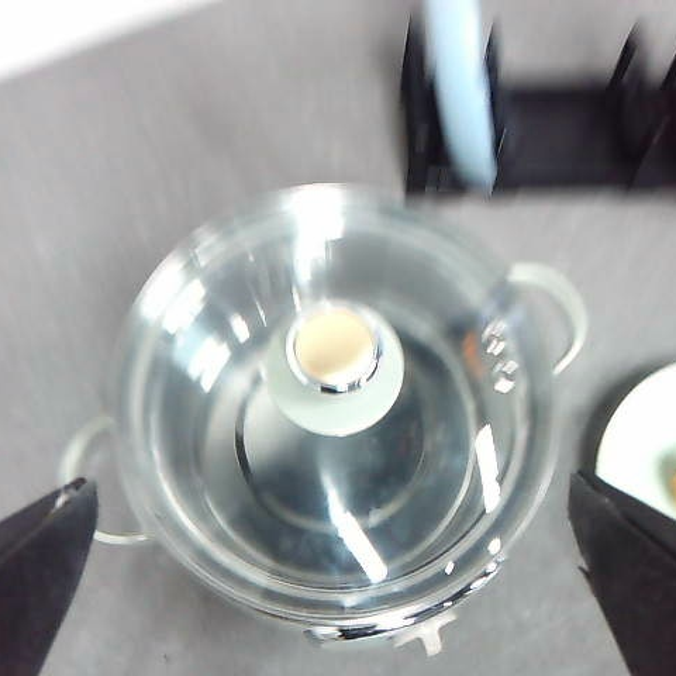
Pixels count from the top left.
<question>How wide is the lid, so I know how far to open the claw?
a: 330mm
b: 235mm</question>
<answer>b</answer>
